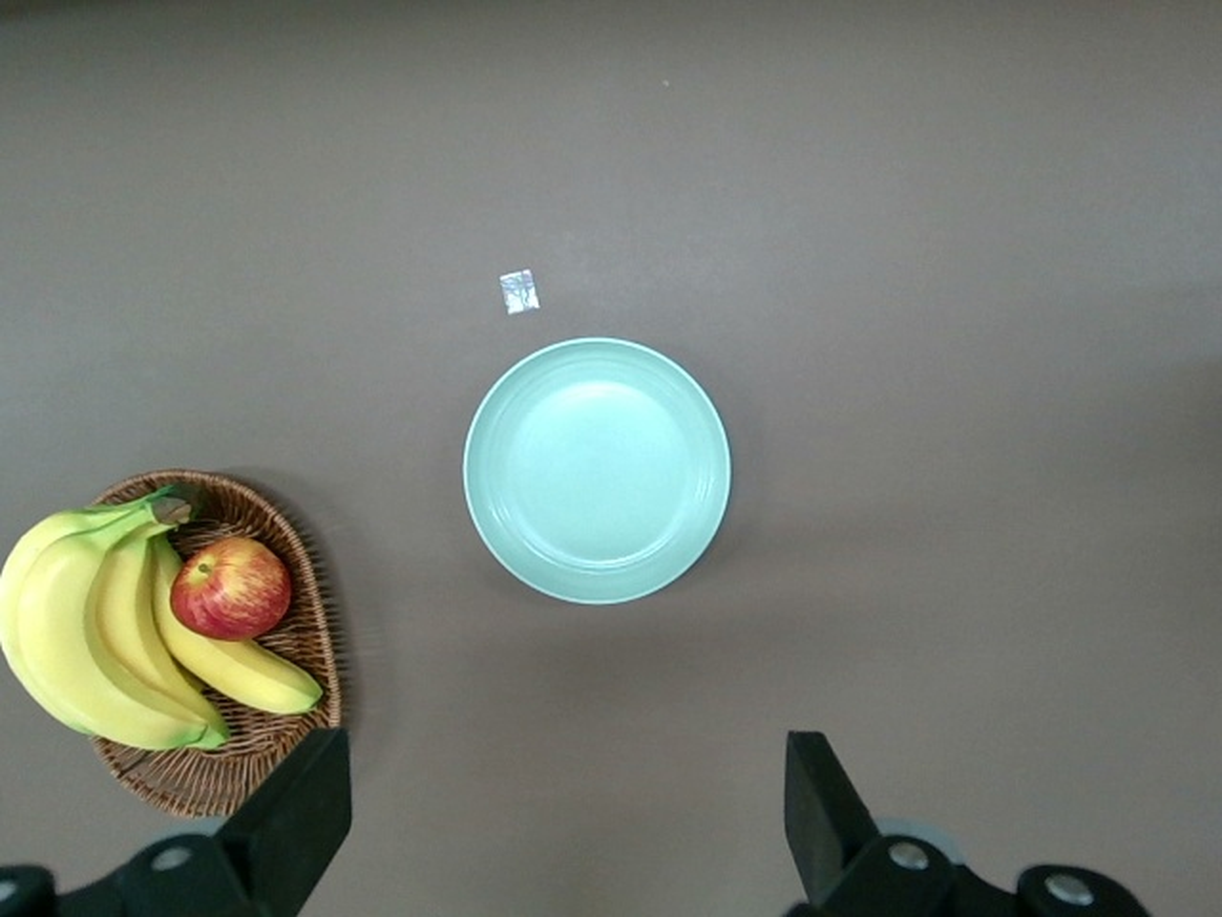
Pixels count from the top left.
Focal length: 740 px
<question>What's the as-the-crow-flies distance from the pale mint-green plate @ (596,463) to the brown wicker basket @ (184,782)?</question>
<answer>Roughly 419 millimeters</answer>
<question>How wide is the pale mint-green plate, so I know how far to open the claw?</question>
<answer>Roughly 197 millimeters</answer>
